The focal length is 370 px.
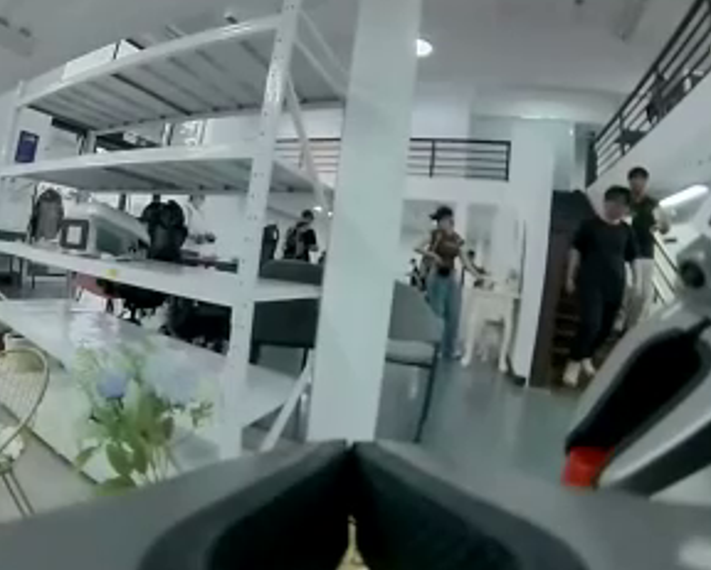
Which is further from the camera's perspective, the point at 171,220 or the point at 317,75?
the point at 171,220

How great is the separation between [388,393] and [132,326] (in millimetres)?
1719

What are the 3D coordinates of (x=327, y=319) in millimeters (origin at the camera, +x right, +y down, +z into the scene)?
(-106, 131, 1391)

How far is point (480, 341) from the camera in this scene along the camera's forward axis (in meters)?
3.729

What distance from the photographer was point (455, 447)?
182.9cm

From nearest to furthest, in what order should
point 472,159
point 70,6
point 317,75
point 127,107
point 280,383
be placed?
point 317,75 < point 280,383 < point 127,107 < point 70,6 < point 472,159

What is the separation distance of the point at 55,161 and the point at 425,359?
195.9 cm

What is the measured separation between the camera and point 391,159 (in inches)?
53.41

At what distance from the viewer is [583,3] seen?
14.539 ft

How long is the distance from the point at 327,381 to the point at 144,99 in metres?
1.641

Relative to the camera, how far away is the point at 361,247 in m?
1.367

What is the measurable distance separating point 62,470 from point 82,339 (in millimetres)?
646

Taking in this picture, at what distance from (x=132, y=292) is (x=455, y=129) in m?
6.634

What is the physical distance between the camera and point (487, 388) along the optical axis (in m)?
2.860

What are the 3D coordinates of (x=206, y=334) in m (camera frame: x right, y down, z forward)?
(-0.905, 0.309, 2.164)

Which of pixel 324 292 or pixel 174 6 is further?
pixel 174 6

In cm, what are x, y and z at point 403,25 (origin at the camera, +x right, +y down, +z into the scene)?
(20.4, -105.4, 130.9)

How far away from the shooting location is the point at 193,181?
5.182ft

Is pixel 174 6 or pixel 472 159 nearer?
pixel 174 6

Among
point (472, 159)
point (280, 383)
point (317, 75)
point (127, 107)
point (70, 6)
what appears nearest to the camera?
point (317, 75)

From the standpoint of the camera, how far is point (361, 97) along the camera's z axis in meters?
1.350

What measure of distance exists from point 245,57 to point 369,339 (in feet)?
3.822

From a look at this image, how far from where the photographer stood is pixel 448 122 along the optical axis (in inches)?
278.40
